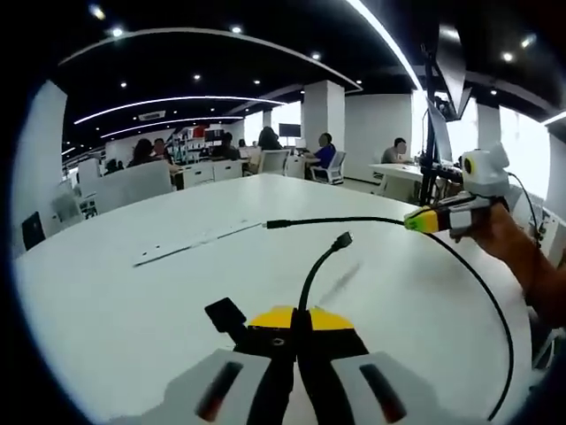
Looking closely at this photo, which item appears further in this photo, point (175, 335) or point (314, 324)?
point (175, 335)

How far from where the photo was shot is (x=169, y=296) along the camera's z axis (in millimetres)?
192

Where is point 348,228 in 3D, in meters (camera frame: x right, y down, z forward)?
(0.113, 0.025, 0.394)

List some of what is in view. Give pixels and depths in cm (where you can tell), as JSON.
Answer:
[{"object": "white table", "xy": [133, 310]}, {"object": "black Velcro strap", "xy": [226, 313], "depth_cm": 18.0}, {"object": "black charging cable", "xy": [493, 293]}, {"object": "thin pale strip", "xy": [190, 243], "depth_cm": 32.0}, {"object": "plug", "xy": [341, 239]}]

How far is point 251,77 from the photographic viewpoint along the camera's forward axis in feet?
11.604

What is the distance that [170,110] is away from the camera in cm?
436.4

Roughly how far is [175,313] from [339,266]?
0.239 m

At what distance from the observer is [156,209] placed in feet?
1.665

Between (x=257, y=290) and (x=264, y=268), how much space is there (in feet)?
0.159

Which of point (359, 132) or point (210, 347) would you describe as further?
point (359, 132)

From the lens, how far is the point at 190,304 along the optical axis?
0.615ft

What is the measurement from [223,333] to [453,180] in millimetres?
721

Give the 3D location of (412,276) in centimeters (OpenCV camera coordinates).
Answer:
(17.8, 9.0, 23.3)

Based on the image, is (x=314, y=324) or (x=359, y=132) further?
(x=359, y=132)

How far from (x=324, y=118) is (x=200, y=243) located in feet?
14.254

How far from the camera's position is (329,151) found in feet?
9.662

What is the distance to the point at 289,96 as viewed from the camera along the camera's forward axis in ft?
17.519

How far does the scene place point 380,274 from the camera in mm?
248
